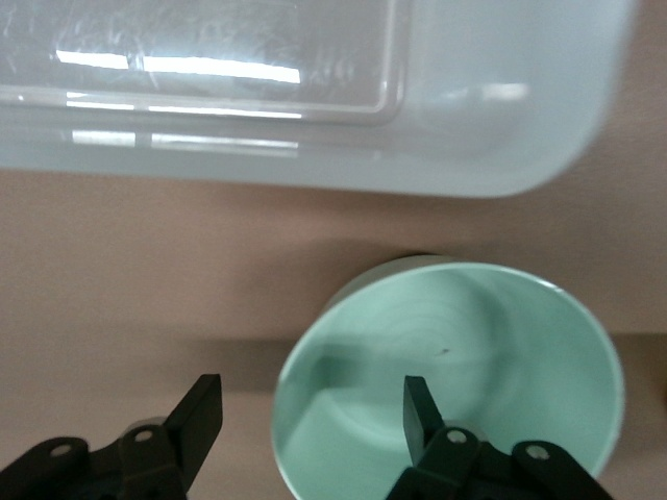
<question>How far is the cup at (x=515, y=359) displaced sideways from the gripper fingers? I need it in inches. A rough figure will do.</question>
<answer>Right 3 inches</answer>
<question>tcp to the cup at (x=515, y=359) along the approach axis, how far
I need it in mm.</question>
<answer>About 12 millimeters</answer>
